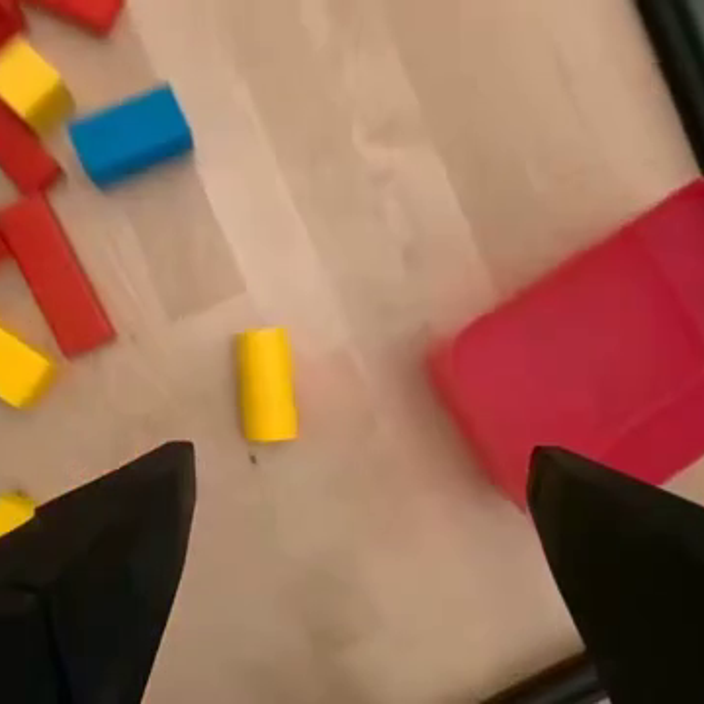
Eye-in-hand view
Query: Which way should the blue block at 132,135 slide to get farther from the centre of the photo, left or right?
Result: Left.
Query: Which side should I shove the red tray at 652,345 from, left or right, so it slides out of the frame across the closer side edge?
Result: Left.
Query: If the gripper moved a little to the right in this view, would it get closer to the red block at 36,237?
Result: No.
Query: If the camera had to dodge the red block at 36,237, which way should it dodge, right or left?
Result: Right.
